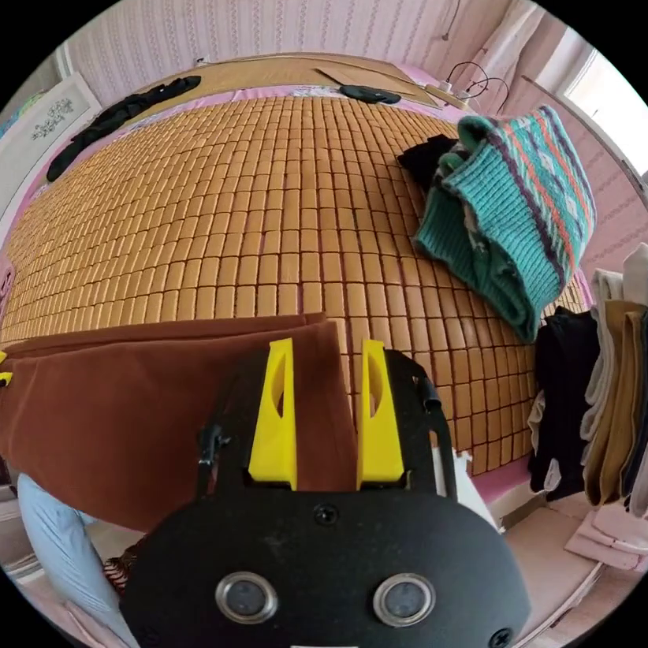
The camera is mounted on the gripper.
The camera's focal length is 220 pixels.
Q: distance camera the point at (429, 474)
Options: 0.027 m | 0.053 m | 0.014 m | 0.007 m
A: 0.053 m
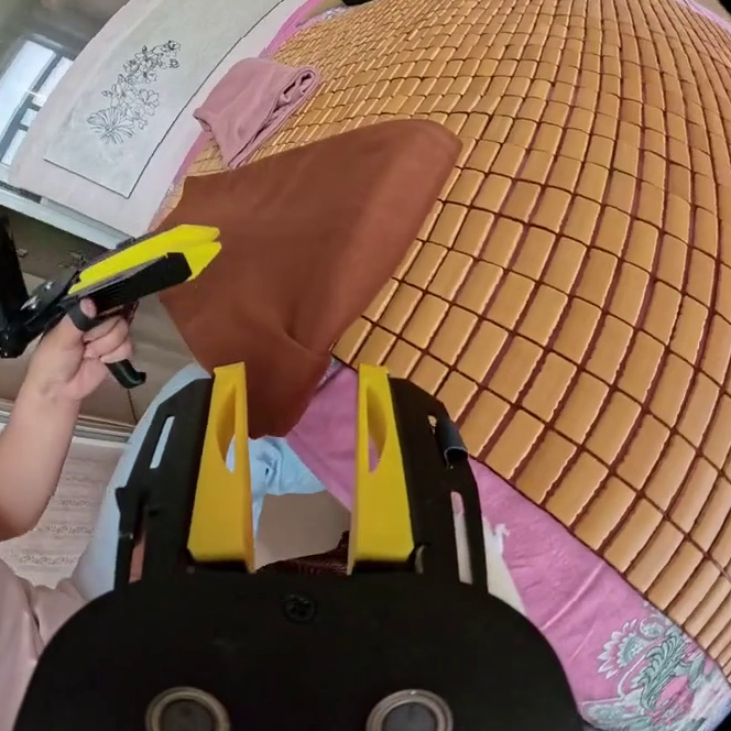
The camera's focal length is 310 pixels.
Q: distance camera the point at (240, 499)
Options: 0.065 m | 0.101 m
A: 0.065 m
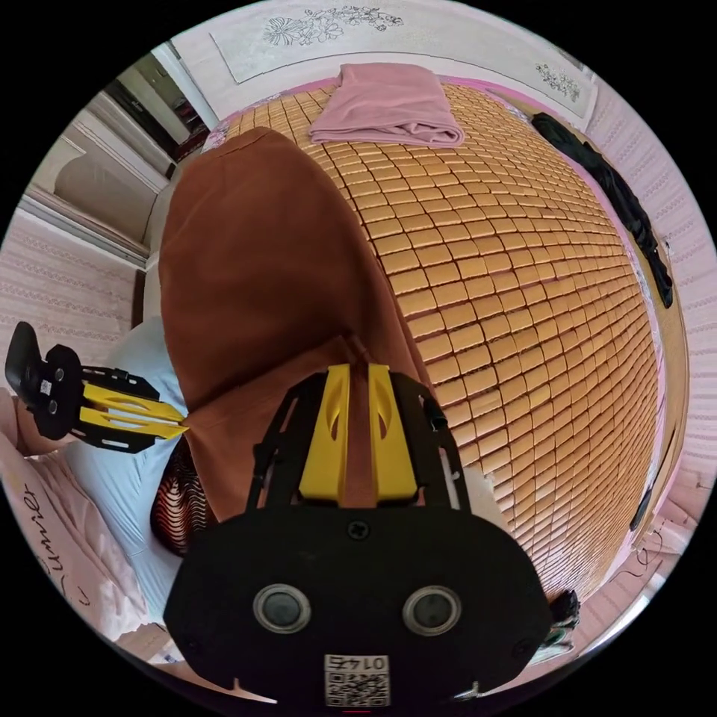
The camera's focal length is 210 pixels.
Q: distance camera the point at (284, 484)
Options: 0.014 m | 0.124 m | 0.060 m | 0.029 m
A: 0.060 m
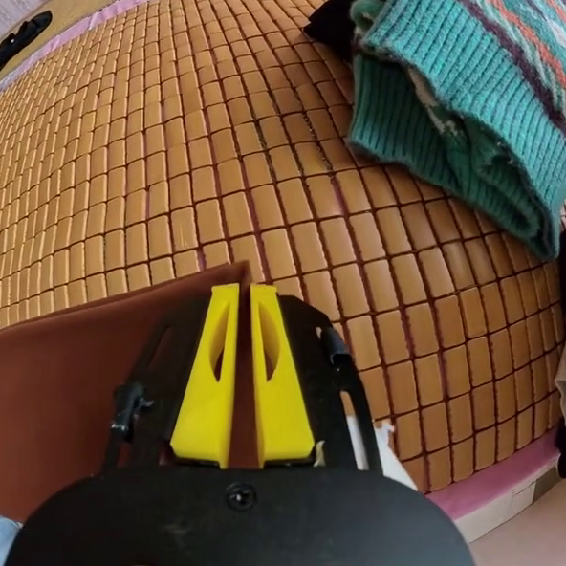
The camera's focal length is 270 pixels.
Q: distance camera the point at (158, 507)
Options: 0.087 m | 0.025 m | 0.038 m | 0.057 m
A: 0.038 m
